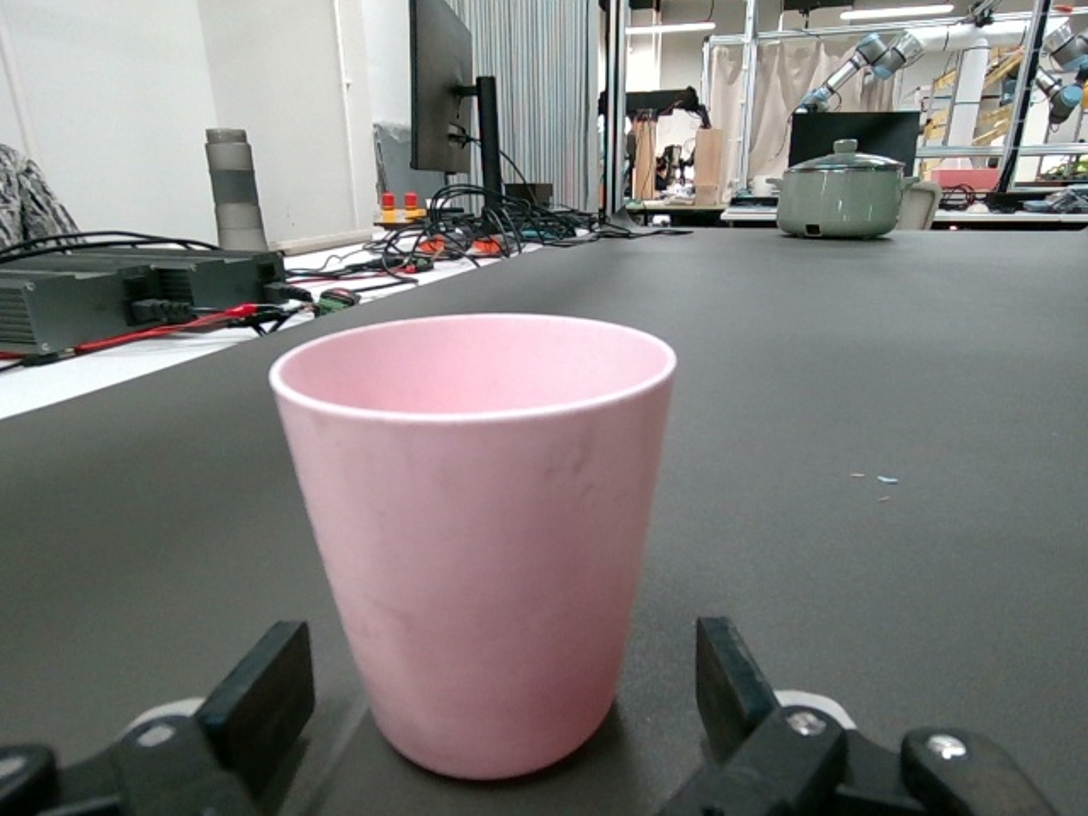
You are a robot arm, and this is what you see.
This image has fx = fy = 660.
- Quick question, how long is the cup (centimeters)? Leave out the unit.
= 10.0
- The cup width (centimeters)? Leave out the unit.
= 6.0
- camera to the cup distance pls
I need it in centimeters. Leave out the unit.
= 9.9
